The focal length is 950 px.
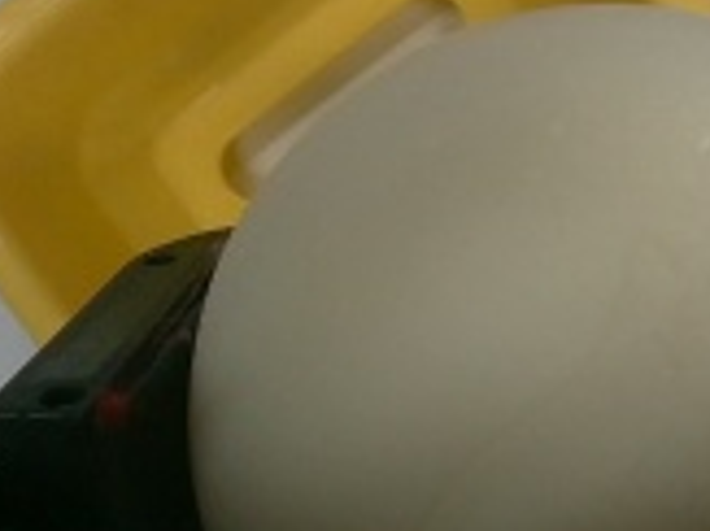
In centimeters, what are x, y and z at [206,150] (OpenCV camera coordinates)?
(-2.1, -1.7, 14.5)

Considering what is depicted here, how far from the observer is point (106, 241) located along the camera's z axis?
0.458 ft

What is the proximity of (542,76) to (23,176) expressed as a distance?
0.280ft

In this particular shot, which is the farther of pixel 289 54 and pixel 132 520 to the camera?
pixel 289 54

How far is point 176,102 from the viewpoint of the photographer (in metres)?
0.14

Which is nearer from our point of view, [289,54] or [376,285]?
[376,285]

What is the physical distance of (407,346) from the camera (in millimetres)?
68

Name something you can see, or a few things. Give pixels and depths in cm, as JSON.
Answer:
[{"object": "white egg-shaped ball", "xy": [607, 398], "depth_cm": 6.4}, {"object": "yellow rectangular tray", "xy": [215, 28], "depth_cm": 13.7}]

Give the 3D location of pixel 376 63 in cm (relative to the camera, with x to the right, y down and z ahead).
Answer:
(0.4, -3.0, 13.9)

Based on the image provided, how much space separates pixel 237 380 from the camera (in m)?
0.07

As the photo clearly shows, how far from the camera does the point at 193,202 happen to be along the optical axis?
0.481 ft

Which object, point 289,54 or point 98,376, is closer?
point 98,376

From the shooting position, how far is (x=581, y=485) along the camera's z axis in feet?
0.21

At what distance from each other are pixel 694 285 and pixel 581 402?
0.037 ft

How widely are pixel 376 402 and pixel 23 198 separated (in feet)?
0.26

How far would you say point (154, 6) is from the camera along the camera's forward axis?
128 mm

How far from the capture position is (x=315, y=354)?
0.232 feet
